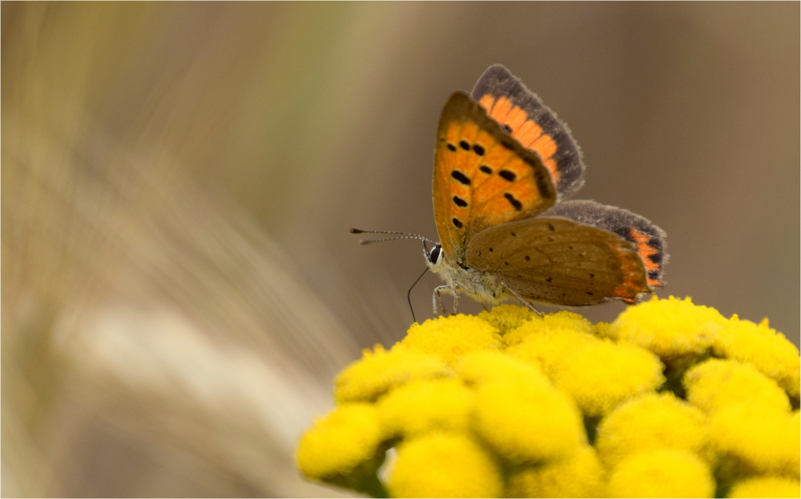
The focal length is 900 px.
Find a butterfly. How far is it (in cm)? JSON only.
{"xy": [526, 209], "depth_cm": 7.7}
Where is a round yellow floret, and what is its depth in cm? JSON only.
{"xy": [669, 326], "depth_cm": 6.8}
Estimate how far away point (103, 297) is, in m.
0.090
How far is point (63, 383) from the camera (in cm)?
8.3
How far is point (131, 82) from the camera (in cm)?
11.0
